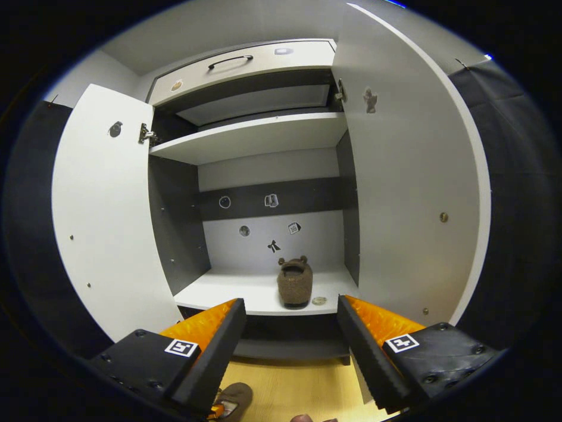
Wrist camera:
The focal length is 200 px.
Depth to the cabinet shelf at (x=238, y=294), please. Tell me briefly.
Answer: 45.9 cm, roughly.
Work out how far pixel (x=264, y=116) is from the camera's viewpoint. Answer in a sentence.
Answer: The depth is 58.6 cm.
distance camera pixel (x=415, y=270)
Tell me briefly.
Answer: About 14.5 cm from the camera.
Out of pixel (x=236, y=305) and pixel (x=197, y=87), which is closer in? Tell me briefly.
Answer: Should be pixel (x=236, y=305).
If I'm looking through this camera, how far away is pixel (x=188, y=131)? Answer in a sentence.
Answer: I'd estimate 55.2 cm.
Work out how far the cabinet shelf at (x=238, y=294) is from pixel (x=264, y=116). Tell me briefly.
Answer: Estimated: 63.9 cm.
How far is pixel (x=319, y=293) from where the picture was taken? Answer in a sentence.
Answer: Its depth is about 43.5 cm.
